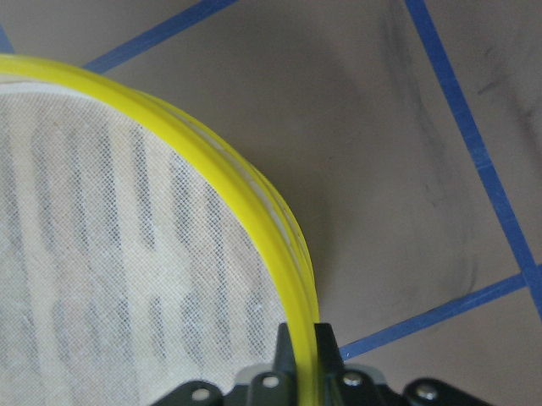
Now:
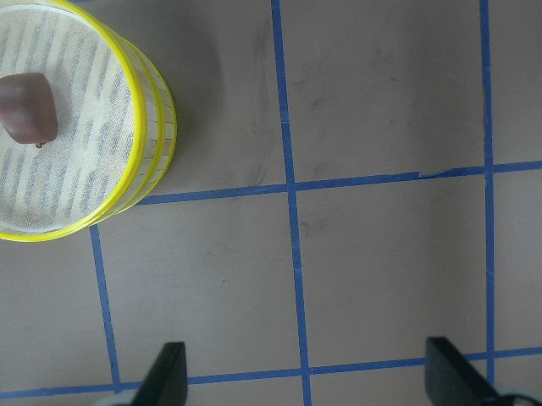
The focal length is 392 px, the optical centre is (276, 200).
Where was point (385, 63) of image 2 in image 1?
out of view
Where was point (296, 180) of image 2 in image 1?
[538, 260]
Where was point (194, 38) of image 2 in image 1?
[270, 80]
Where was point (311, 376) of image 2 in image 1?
out of view
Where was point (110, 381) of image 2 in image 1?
out of view
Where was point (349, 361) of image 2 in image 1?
out of view
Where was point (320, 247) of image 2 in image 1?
out of view
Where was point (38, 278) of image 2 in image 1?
out of view
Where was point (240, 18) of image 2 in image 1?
[340, 11]
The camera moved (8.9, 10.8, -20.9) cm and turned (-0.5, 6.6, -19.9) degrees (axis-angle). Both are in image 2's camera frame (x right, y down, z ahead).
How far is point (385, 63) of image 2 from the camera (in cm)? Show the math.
Same point in image 1: out of view, so can't triangulate
Estimated depth: about 45.2 cm
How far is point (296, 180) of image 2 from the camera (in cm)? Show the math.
Same point in image 1: (538, 260)
Lens distortion: small
Corrected for the turn = (538, 260) rotated by (0.5, -6.6, 19.9) degrees = (445, 326)
Shift in x = 445 - 296 = 149 px
Pixels from centre = 445 - 276 = 169 px
Depth = (focal length * move right - pixels from centre * move ahead) / shift = (392 * 8.9 - 169 * (-20.9)) / 149 = (3488.8 - (-3532.1)) / 149 = 7020.9 / 149 = 47.1 cm
